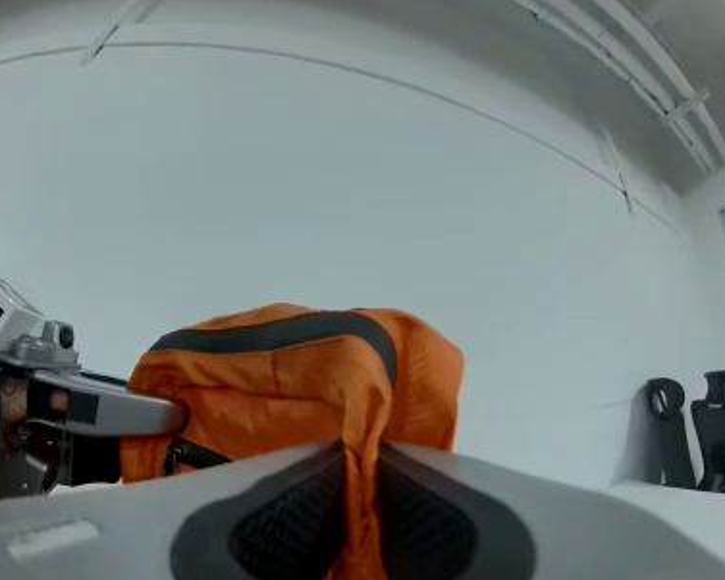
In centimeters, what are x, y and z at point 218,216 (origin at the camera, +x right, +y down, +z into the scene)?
(-33.8, -17.4, 63.4)

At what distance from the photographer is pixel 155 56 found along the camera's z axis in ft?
2.26

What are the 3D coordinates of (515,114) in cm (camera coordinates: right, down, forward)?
(69.6, -79.6, 112.6)

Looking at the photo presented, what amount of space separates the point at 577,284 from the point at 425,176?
70.5cm

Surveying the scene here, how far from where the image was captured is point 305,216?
70.0cm

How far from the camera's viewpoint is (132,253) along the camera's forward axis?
553 mm

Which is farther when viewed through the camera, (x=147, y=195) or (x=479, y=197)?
(x=479, y=197)

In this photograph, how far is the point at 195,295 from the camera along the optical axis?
0.58 metres

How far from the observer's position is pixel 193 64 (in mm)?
719

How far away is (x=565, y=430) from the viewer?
78.4 cm

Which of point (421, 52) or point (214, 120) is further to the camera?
point (421, 52)

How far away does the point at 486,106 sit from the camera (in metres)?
1.06

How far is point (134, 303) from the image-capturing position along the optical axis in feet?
1.74

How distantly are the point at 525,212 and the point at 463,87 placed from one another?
1.991ft

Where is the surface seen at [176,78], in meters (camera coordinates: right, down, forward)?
(-0.569, -0.661, 0.691)

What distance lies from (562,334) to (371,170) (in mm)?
814

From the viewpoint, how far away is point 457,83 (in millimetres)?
1057

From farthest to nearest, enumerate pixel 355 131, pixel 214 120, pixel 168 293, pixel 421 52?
pixel 421 52
pixel 355 131
pixel 214 120
pixel 168 293

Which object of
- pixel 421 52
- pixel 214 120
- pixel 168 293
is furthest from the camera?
pixel 421 52

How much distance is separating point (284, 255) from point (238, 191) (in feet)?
0.67

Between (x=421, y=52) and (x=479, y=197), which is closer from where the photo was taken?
(x=479, y=197)

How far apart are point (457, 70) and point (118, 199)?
1.38 m

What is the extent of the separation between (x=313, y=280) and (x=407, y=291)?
9.43 inches
